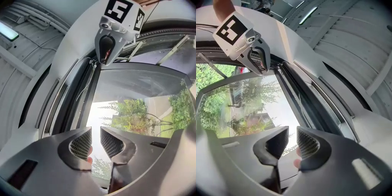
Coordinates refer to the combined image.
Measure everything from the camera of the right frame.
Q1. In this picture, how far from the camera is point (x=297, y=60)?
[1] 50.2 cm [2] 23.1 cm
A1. 1

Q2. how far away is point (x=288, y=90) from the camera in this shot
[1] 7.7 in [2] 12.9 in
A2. 2

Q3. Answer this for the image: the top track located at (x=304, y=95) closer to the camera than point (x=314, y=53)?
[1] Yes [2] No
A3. 1

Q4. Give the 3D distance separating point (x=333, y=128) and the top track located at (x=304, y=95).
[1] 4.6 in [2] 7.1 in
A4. 2

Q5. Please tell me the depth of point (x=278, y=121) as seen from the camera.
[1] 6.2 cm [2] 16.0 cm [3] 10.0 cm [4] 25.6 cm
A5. 4

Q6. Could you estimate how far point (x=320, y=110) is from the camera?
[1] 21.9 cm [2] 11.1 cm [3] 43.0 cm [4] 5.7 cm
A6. 1

